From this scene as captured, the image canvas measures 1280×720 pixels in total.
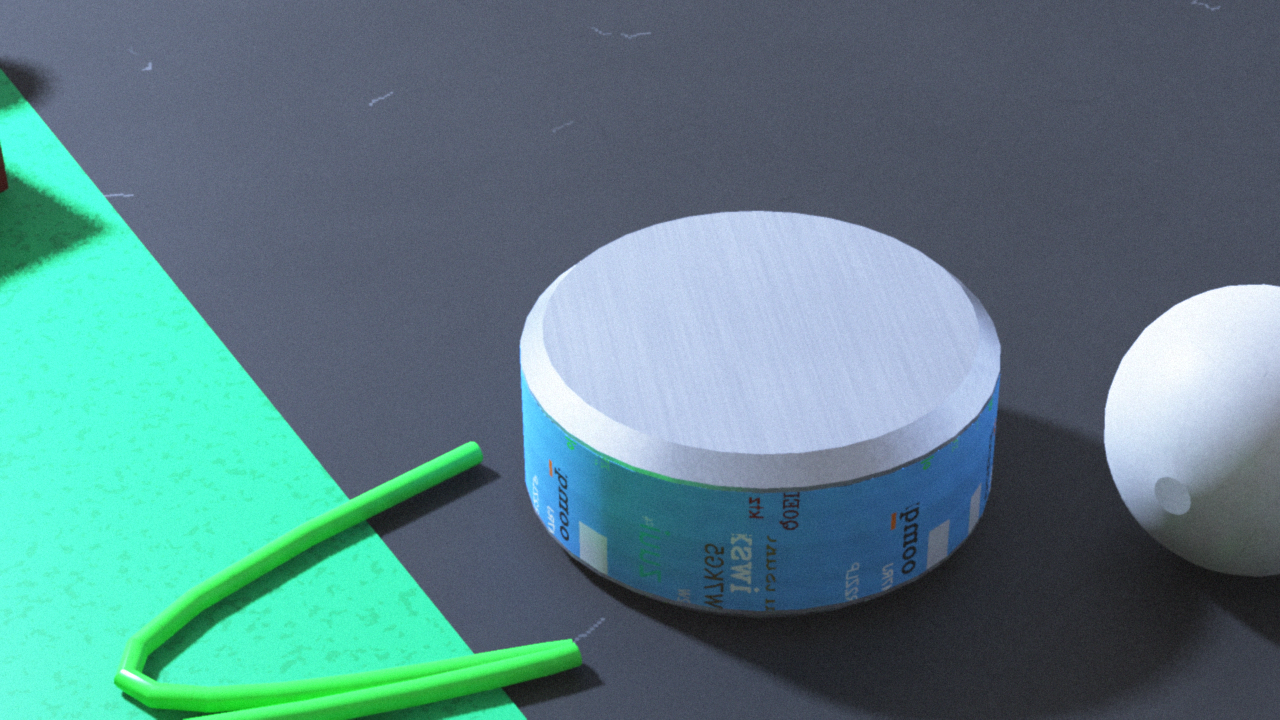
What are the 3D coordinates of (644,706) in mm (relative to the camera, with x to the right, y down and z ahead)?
(1, 57, 428)

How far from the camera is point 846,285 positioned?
1.535ft

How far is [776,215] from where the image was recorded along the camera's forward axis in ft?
1.601

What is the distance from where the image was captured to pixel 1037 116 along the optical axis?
59.0cm

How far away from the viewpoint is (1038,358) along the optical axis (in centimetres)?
51.0

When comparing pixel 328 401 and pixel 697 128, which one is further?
pixel 697 128

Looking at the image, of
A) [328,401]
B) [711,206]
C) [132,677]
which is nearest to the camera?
[132,677]

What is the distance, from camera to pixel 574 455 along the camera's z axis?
44.0 cm

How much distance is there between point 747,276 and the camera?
1.544 feet

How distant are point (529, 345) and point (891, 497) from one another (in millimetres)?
71

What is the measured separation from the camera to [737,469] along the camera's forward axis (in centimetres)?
42.6

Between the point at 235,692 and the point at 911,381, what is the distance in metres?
0.125

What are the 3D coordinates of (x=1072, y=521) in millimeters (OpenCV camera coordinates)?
(78, 29, 467)

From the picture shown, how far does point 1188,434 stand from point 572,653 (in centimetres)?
10.8

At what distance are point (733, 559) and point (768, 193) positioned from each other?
0.482 feet

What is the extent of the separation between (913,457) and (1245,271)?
0.135m

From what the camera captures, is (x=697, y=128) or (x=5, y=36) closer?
(x=697, y=128)

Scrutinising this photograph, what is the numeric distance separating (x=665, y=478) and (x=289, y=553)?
7.3 centimetres

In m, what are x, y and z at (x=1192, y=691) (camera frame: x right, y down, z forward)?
(0.091, 0.055, 0.430)

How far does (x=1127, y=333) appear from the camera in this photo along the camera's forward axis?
1.696ft

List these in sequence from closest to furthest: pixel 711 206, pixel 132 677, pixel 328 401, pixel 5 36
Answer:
pixel 132 677 < pixel 328 401 < pixel 711 206 < pixel 5 36

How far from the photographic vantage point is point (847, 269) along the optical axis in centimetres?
47.2
